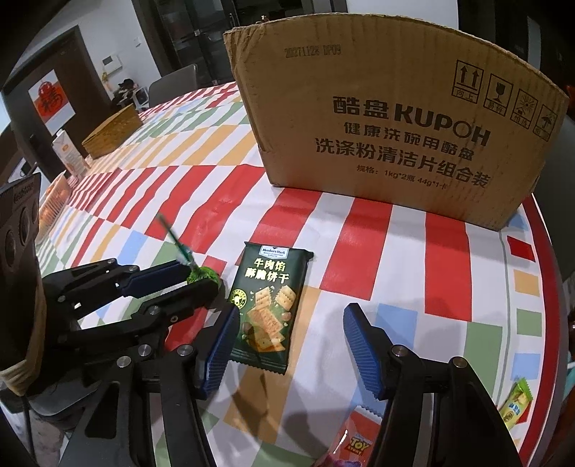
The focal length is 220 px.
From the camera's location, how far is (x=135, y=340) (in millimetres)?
85

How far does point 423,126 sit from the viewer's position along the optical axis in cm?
10.2

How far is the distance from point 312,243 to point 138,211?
23.4 centimetres

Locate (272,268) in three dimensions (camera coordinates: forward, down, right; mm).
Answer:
(149, 14, -12)

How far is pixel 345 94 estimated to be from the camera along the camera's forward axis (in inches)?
4.14

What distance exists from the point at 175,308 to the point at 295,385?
0.085m

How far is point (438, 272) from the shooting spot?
136 mm

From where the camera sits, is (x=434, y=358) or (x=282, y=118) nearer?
(x=434, y=358)

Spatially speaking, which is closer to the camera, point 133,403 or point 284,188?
point 133,403

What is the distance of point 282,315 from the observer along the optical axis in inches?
5.24

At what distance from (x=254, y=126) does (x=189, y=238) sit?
117 millimetres

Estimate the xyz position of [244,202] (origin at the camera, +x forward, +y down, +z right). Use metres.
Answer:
(0.206, -0.043, -0.044)

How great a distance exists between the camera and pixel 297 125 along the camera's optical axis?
139mm

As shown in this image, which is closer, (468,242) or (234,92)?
(468,242)

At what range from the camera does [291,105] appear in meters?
0.125

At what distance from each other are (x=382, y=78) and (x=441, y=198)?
103mm

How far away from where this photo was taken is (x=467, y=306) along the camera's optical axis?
4.60 inches

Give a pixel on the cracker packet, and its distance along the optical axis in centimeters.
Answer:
(270, 305), 13.7 centimeters
